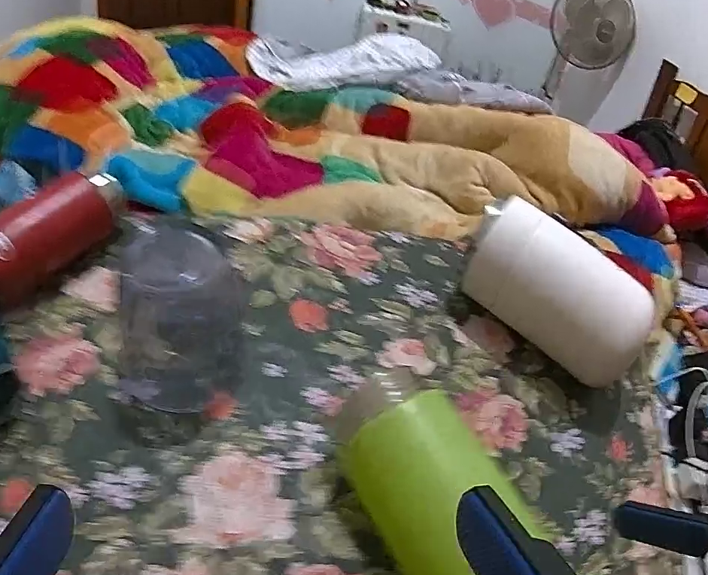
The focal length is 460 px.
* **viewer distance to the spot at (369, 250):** 36.7 cm
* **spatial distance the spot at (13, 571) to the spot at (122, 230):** 31.6 cm
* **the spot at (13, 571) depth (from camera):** 5.9 cm
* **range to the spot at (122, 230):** 33.4 cm
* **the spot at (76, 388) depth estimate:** 22.9 cm
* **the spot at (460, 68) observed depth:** 200.9 cm
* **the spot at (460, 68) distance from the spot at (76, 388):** 221.0 cm
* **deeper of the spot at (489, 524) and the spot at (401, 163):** the spot at (401, 163)
